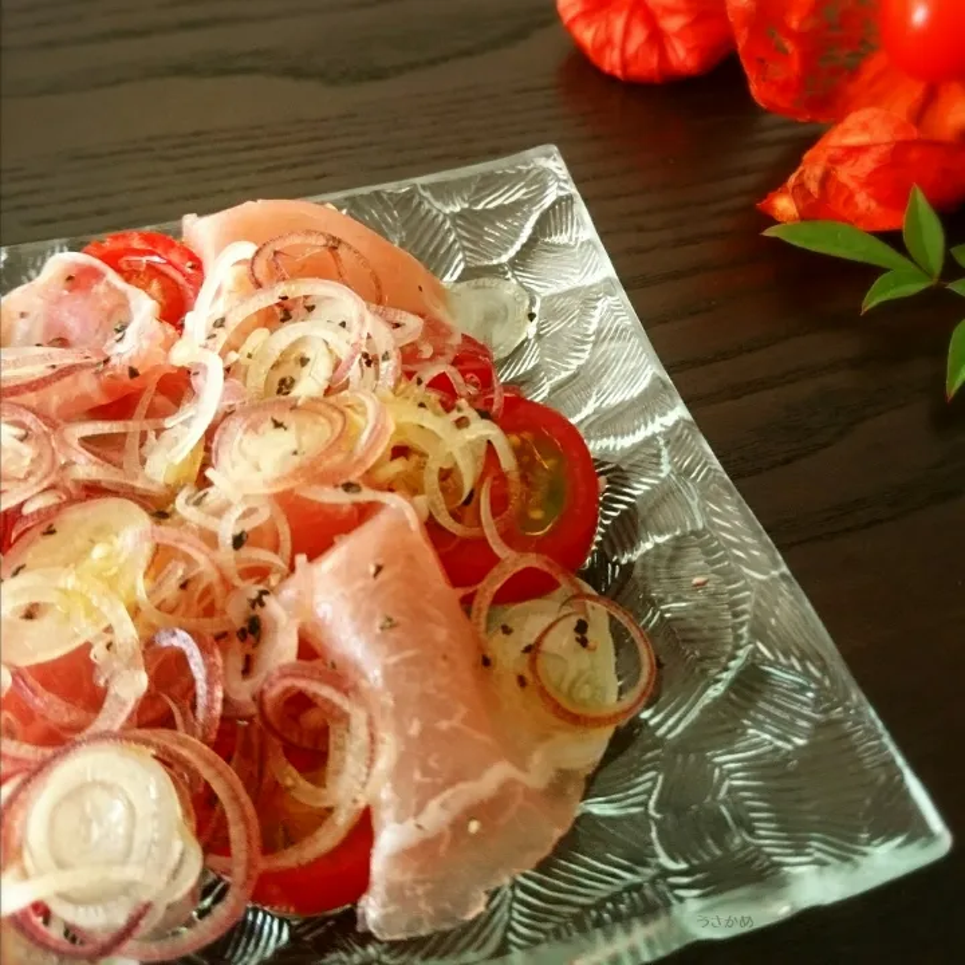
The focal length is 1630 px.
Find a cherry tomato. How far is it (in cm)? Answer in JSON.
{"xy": [540, 505], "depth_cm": 27.0}
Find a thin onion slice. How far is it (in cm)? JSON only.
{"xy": [338, 767], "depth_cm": 23.3}
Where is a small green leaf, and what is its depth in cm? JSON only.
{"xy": [841, 243], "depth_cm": 32.1}
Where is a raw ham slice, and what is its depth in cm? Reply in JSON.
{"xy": [436, 732], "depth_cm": 23.3}
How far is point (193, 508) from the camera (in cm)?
25.1
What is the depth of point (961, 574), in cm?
28.1
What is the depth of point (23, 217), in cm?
36.8
